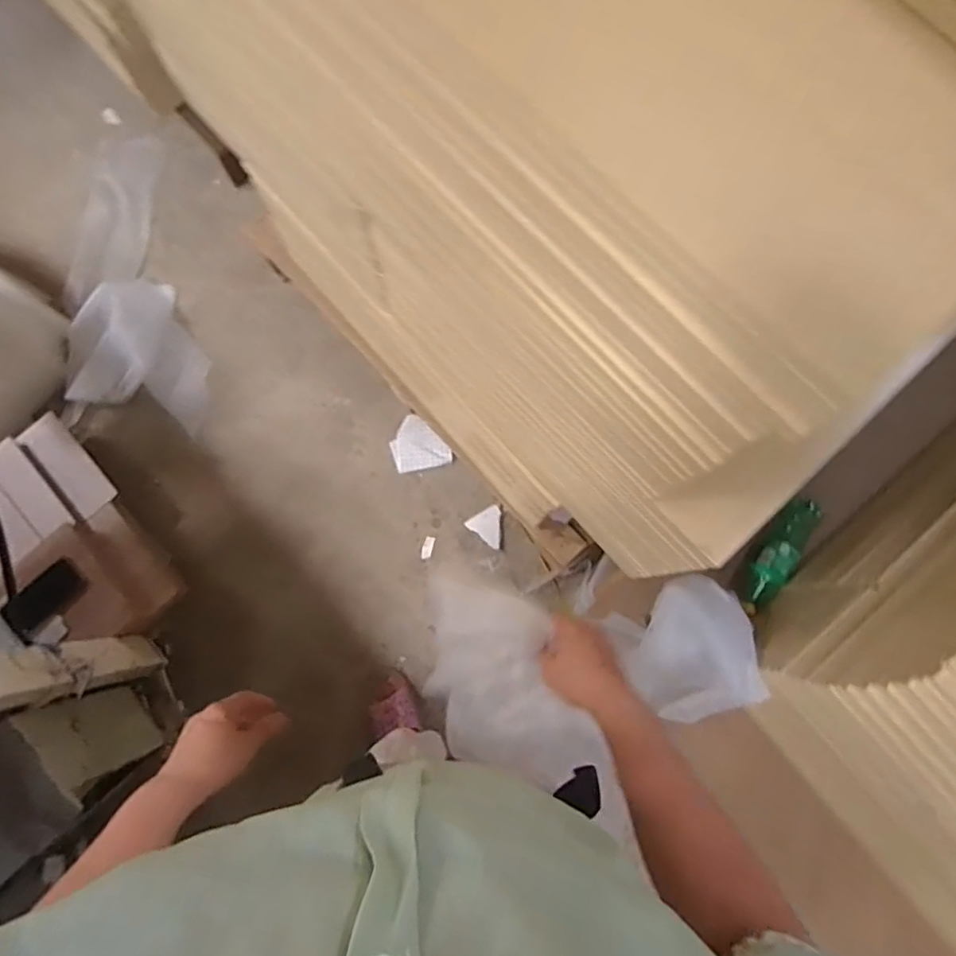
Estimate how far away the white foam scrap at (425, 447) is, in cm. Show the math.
Edges: (390, 450), (452, 450)
Actual span ≈ 14.6 cm
Span in the image = 452 − 390 = 62 px
Focal length ≈ 590 px
Depth = focal length × actual span / span in the image = 590 × 14.6 / 62 = 138.9 cm
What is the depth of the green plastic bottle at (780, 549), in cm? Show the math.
Edges: (809, 499), (747, 614)
Actual span ≈ 25.7 cm
Span in the image = √((809 − 747)² + (614 − 499)²) = 131 px
Depth = focal length × actual span / span in the image = 590 × 25.7 / 131 = 115.7 cm
